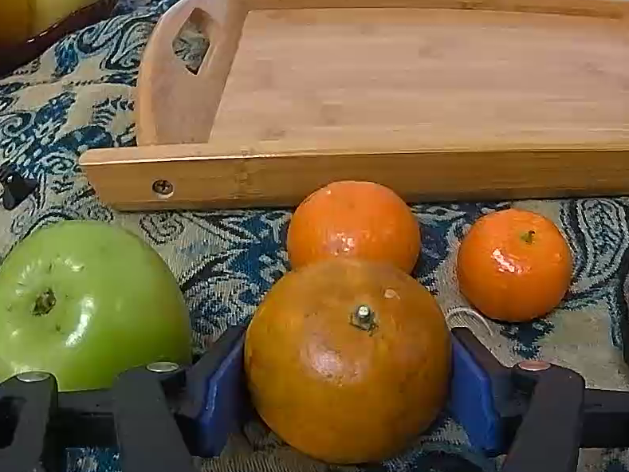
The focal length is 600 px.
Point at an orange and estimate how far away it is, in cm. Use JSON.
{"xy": [512, 259], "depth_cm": 17.3}
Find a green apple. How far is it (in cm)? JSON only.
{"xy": [82, 303], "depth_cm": 12.4}
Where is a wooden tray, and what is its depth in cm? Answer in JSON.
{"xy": [427, 90], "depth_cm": 30.1}
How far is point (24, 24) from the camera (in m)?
0.377
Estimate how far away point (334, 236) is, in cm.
17.5
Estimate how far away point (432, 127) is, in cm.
26.7
